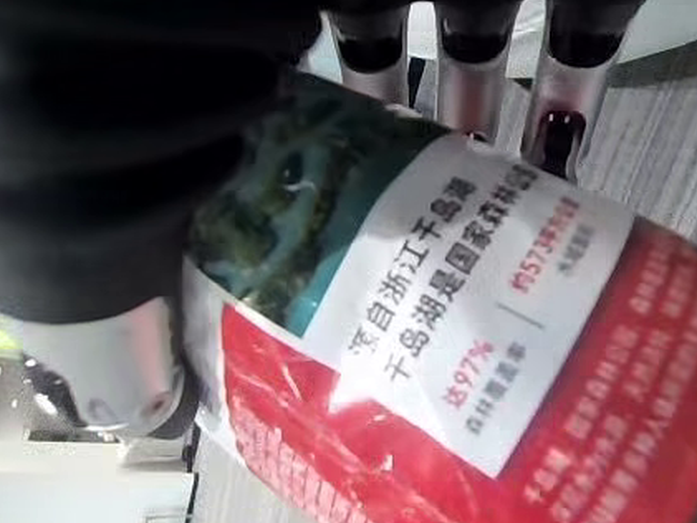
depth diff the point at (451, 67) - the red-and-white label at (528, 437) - 64 millimeters
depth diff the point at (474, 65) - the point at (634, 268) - 51 millimeters
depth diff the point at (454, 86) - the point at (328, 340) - 59 millimeters
